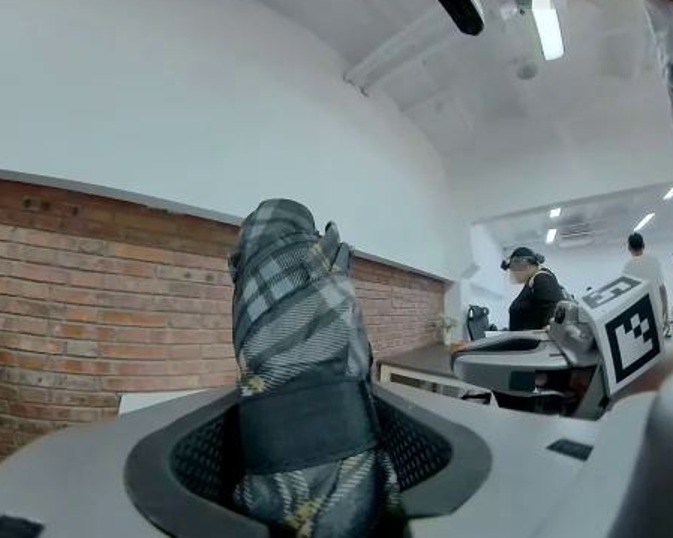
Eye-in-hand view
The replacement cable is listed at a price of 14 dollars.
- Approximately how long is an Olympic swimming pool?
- An Olympic swimming pool is 50 metres long.
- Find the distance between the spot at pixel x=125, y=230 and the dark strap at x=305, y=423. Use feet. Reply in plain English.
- My estimate is 3.4 ft.
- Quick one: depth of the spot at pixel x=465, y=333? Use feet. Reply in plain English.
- Approximately 8.2 ft.
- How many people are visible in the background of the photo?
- Two people
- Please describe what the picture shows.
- The picture shows a folded plaid item fastened with a dark band, held upright in front of a gripper in a white-ceilinged room, with other equipment and people in the background.
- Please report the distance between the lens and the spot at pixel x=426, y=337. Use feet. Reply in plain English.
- Depth: 7.4 ft.
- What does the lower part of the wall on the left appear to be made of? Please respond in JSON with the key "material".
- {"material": "brick"}
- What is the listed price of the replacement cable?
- 14 dollars
